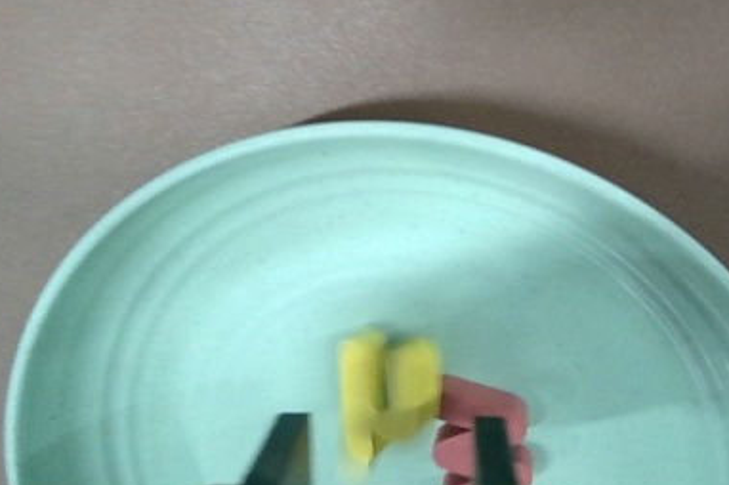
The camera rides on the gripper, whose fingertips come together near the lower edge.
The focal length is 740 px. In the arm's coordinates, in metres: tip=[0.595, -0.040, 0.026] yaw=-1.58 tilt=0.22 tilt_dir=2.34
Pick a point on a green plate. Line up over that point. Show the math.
Green plate: pixel (163, 304)
Spot straight below the gripper: (403, 439)
Gap right in the picture ≈ -0.063 m
Gap up in the picture ≈ 0.029 m
Picture right, in the arm's axes = (cos(yaw), sin(yaw)) = (cos(-1.58), sin(-1.58)) = (-0.009, -1.000)
Picture up, in the arm's axes = (-sin(yaw), cos(yaw)) = (1.000, -0.009)
Move = gap right × picture right + gap up × picture up = -0.063 × (-0.009, -1.000) + 0.029 × (1.000, -0.009) = (0.030, 0.063) m
Target = tip + move = (0.595, -0.040) + (0.030, 0.063) = (0.625, 0.023) m
Length of the move = √(0.030² + 0.063²) = 0.070 m
Lined up before the move (within 0.02 m)? 0.070 ≥ 0.02, so no
